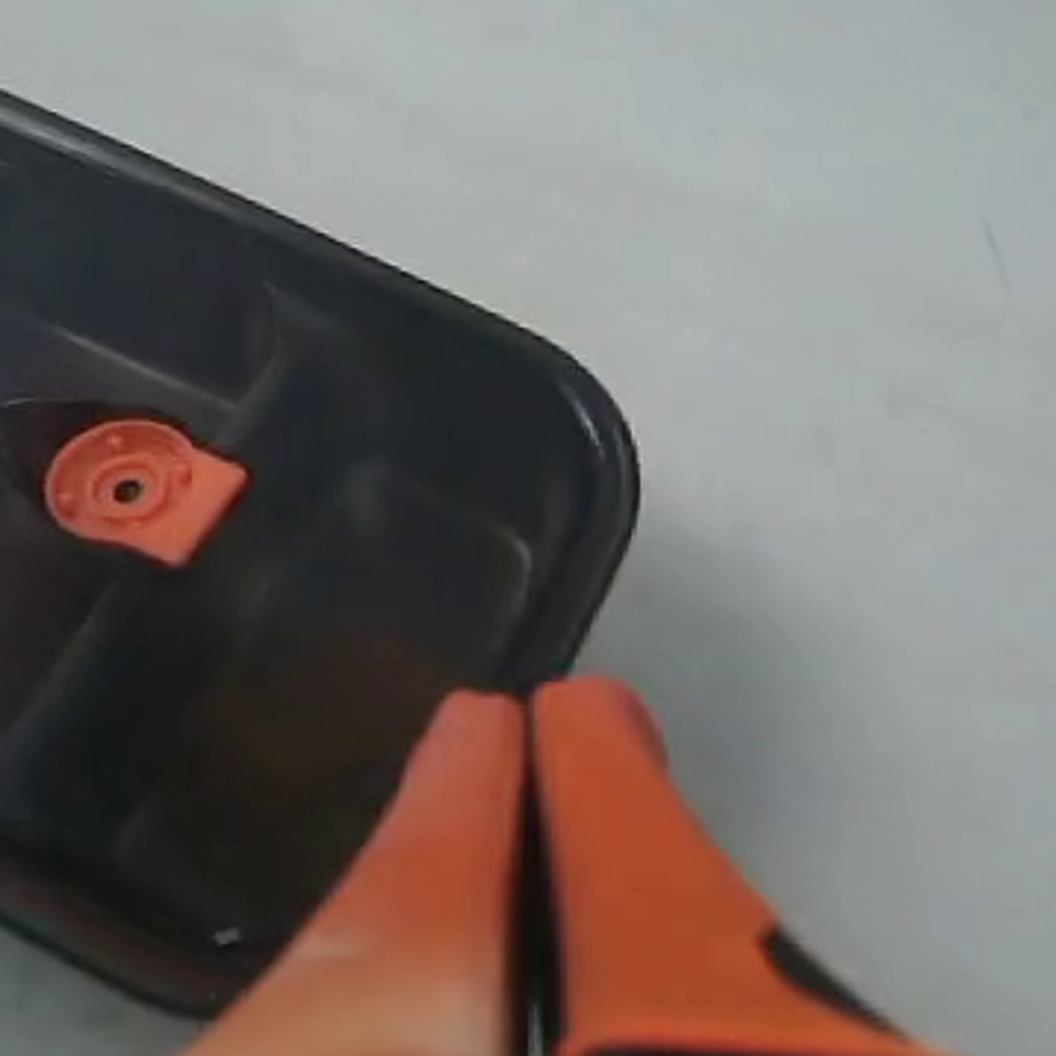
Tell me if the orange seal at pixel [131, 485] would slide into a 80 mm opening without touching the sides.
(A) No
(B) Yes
B
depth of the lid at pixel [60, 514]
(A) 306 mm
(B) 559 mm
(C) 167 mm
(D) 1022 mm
A
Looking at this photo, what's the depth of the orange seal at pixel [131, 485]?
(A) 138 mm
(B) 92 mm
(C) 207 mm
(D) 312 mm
D
